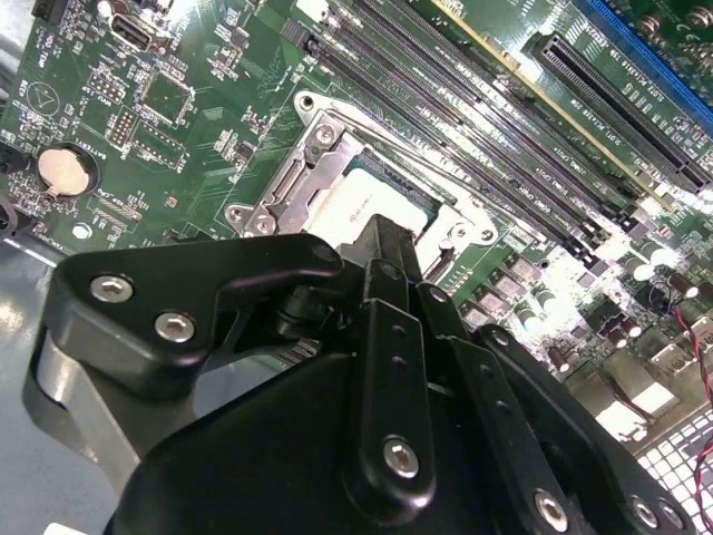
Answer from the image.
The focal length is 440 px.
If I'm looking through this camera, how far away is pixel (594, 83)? 0.159 meters
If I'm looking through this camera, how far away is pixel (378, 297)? 0.108 meters
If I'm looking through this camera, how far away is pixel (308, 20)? 0.144 meters
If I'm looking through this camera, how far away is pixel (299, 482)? 0.060 meters
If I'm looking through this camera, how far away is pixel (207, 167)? 0.184 meters
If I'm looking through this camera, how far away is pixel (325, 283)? 0.109 meters
